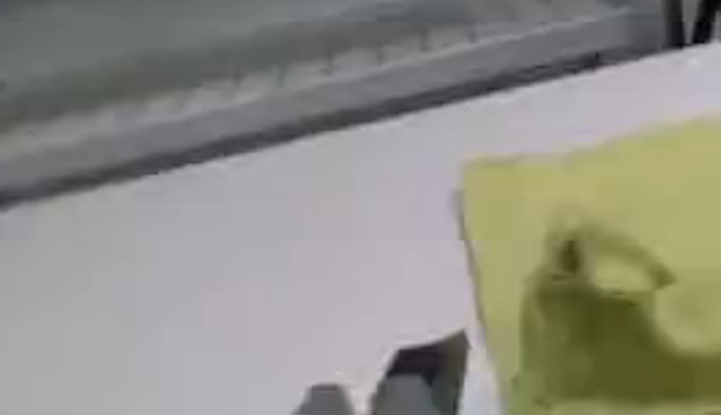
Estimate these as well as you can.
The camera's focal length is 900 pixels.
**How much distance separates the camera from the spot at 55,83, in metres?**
1.421 m

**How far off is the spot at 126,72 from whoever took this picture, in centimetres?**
134.8 cm

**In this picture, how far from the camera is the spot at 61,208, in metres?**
0.601 m

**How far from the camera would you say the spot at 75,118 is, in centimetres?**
116.8 cm

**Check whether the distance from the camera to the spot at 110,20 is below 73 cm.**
no

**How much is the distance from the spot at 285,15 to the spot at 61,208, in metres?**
0.853 m

